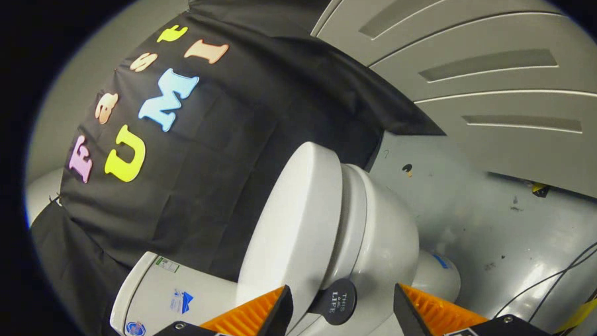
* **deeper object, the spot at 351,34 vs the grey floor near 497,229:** grey floor near 497,229
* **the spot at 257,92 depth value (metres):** 1.24
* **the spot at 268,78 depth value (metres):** 1.25
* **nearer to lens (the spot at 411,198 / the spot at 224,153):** spot at 411,198
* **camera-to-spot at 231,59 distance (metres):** 1.19
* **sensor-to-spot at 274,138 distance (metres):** 1.26
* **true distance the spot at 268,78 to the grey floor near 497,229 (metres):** 1.43
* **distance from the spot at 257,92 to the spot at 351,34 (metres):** 1.08
